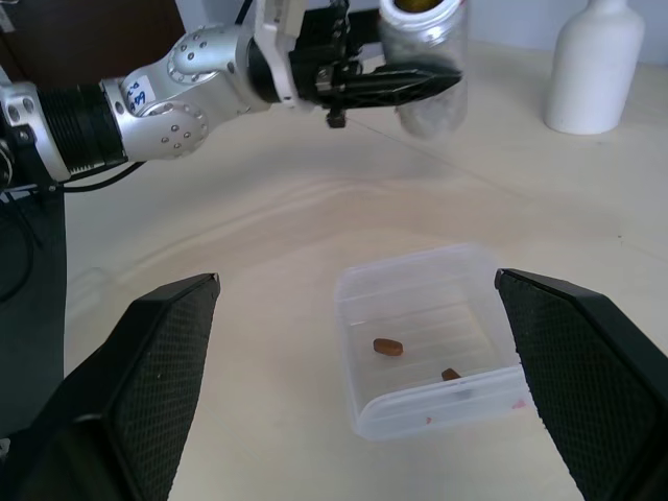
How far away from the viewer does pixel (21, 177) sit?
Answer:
About 0.264 m.
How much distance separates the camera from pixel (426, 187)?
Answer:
About 0.407 m.
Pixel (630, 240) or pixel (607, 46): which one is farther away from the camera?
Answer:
Pixel (607, 46).
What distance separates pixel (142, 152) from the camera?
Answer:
About 0.288 m.
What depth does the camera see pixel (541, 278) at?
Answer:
About 0.089 m.
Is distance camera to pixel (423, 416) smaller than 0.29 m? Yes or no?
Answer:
Yes.
